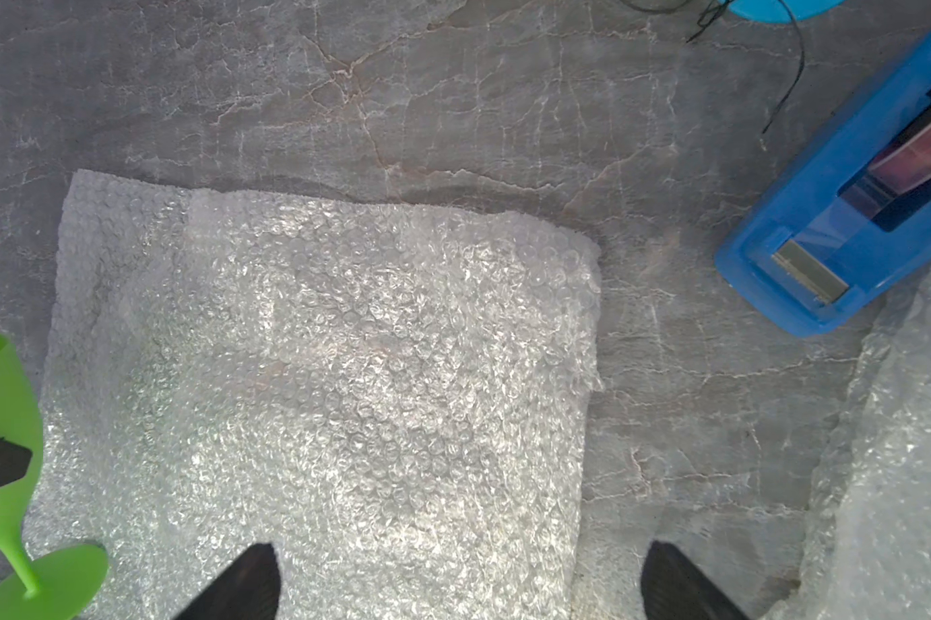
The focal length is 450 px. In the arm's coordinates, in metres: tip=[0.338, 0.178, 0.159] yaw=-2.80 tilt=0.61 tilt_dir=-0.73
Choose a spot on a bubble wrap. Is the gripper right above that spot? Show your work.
Bubble wrap: pixel (320, 373)
Spot straight below the gripper: (547, 444)
Error right in the image ≈ -0.139 m
Error up in the image ≈ 0.029 m
Image right, in the arm's axes = (cos(yaw), sin(yaw)) = (cos(-2.80), sin(-2.80)) = (-0.942, -0.335)
Image up, in the arm's axes = (-sin(yaw), cos(yaw)) = (0.335, -0.942)
Move = error right × image right + error up × image up = -0.139 × (-0.942, -0.335) + 0.029 × (0.335, -0.942) = (0.141, 0.019) m
New position = tip + move = (0.338, 0.178) + (0.141, 0.019) = (0.479, 0.197) m
Distance to move = √(0.141² + 0.019²) = 0.142 m
Lined up (within 0.02 m)? 0.142 ≥ 0.02, so no
